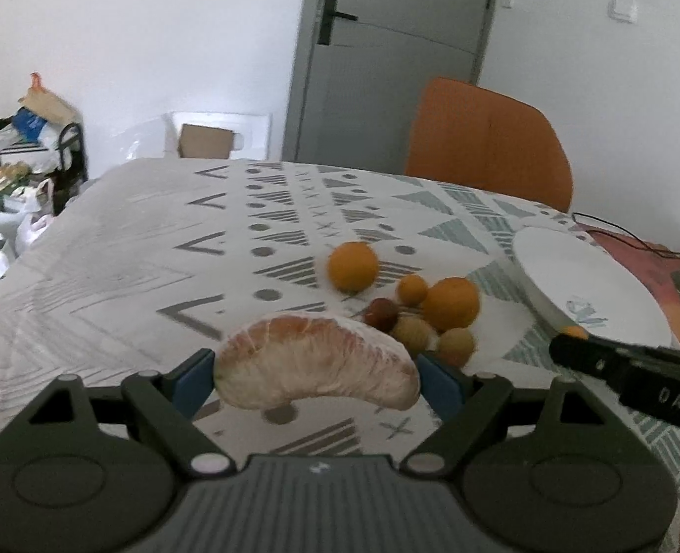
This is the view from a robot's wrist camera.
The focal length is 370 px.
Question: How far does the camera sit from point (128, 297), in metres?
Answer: 0.218

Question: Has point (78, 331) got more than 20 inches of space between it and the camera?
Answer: no

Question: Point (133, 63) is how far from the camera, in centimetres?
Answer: 120.8

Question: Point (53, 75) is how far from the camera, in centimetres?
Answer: 111.2

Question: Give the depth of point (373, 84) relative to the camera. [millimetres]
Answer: 1468

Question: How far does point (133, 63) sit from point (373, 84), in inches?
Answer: 42.3

